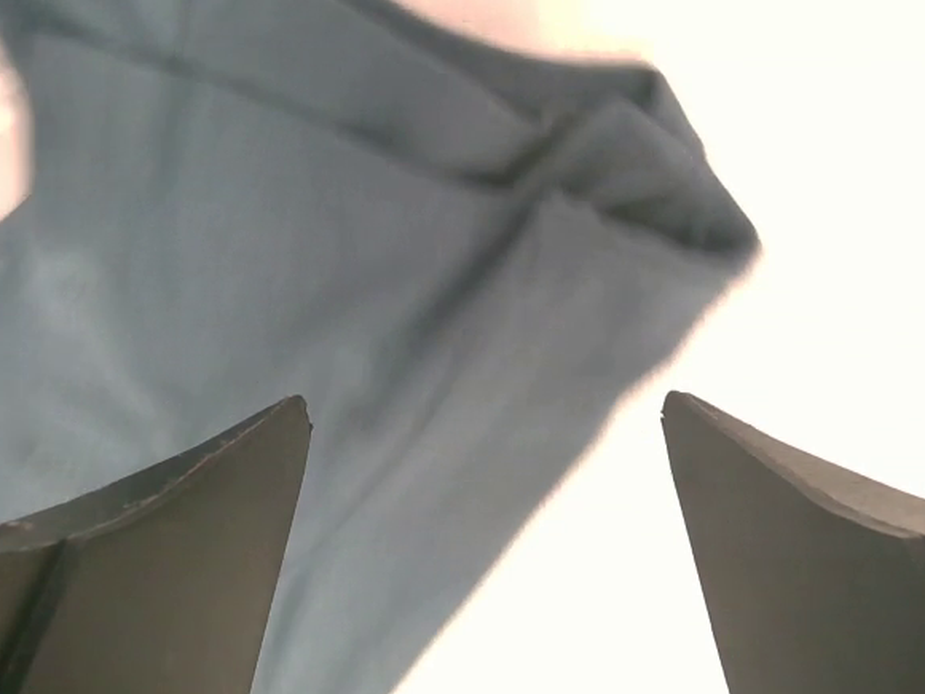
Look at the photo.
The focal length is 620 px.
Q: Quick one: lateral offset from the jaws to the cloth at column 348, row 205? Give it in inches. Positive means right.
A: -1.9
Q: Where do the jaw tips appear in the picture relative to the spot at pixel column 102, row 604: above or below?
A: above
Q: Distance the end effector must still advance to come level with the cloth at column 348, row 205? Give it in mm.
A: 95
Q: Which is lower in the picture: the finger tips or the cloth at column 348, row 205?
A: the finger tips
